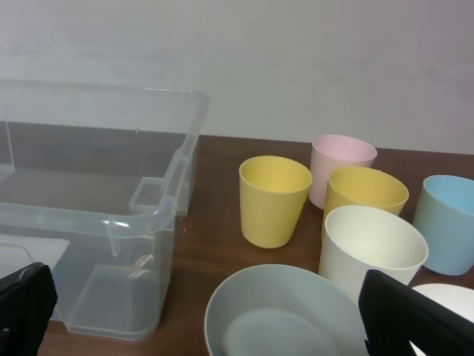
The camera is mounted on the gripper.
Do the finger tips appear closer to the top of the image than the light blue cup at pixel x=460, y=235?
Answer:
No.
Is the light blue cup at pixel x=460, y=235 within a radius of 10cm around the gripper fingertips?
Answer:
No.
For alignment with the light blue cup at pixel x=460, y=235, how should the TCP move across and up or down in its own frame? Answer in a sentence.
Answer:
Go 23.7cm right and 10.0cm down.
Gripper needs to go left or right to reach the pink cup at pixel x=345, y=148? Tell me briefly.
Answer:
From what I can see, right.
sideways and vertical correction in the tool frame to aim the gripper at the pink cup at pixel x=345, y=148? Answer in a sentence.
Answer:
Shift 18.6cm right and 7.0cm down.
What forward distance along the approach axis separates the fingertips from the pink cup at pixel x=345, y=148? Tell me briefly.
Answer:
Approximately 32.8cm.
